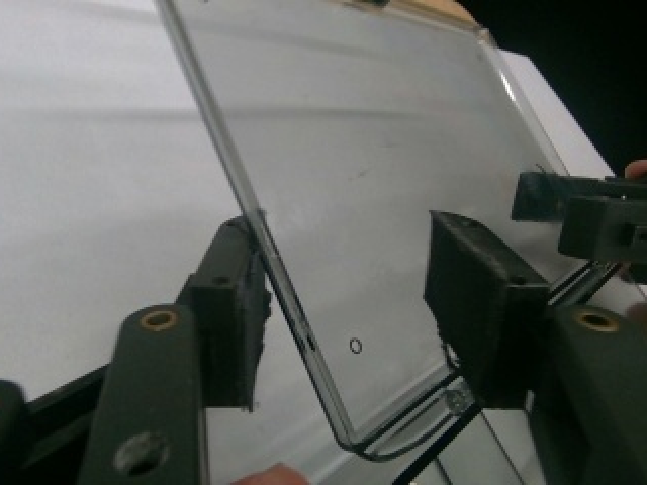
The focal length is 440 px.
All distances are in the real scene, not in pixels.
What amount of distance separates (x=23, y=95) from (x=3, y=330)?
0.232 feet

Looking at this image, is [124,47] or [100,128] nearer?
[100,128]

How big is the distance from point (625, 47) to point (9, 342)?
1004 mm

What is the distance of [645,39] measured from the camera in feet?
2.563

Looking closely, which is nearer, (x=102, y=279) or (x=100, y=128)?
(x=102, y=279)

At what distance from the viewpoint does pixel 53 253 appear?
0.106 m

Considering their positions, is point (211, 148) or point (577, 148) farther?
point (577, 148)

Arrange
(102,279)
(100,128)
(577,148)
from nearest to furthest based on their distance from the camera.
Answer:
(102,279) → (100,128) → (577,148)

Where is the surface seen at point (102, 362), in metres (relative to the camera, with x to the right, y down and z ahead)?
(-0.052, 0.028, 0.101)

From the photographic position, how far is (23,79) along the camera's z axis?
0.125 meters

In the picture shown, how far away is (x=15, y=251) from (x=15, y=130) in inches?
1.48

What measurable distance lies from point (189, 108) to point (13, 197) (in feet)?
0.229

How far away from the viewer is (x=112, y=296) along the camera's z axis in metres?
0.110

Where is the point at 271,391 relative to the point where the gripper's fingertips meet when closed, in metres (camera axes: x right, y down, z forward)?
(-0.019, 0.040, 0.011)

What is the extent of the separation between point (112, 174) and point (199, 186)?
0.089ft

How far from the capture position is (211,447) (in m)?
0.106

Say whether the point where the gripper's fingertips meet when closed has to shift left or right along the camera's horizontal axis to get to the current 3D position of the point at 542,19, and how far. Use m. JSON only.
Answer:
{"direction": "right", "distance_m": 0.437}

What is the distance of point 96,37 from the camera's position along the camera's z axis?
14.9 centimetres

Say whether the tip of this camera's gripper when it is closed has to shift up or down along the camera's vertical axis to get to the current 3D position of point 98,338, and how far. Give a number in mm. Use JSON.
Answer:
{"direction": "down", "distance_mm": 21}

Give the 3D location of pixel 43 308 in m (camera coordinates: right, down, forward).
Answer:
(-0.066, 0.015, 0.099)

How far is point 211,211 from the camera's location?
0.141 meters

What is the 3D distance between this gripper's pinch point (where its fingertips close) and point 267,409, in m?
0.048

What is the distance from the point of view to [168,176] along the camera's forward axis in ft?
0.453

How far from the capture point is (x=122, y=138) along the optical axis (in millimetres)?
135

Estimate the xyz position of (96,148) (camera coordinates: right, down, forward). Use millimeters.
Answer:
(-68, -28, 128)

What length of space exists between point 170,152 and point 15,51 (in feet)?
0.176

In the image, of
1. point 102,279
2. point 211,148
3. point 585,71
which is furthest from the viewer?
point 585,71
